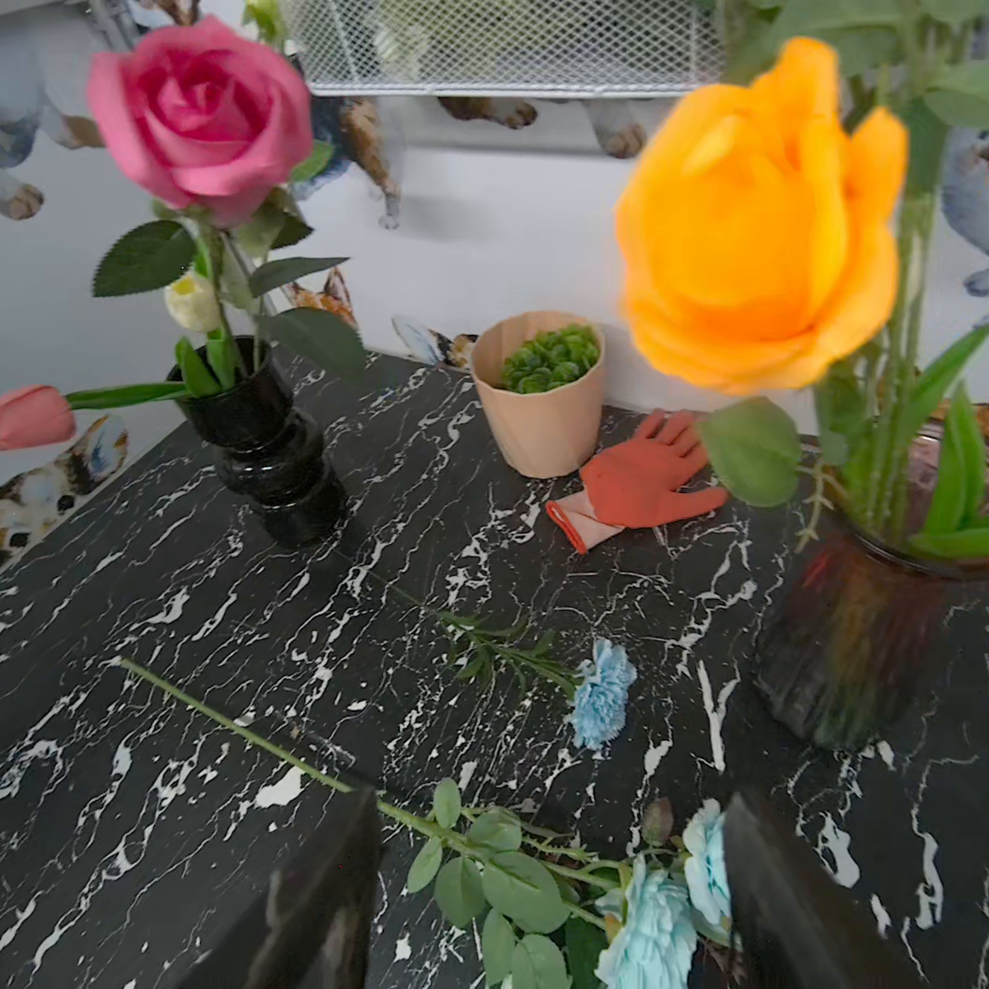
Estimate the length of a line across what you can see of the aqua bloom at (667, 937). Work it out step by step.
Actual size ≈ 4.0 cm
Endpoints: (624, 921), (695, 948)
Size in pixels = √((695 - 624)² + (948 - 921)²) = 76 px
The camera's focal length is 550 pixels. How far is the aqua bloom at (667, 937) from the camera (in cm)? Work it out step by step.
Distance from the camera = focal length × actual size / size in pixels = 550 × 4.0 / 76 = 28.9 cm
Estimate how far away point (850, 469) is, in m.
0.261
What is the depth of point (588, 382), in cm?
51.7
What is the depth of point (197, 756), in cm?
45.4
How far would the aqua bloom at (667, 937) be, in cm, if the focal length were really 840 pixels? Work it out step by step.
Distance from the camera = focal length × actual size / size in pixels = 840 × 4.0 / 76 = 44.2 cm
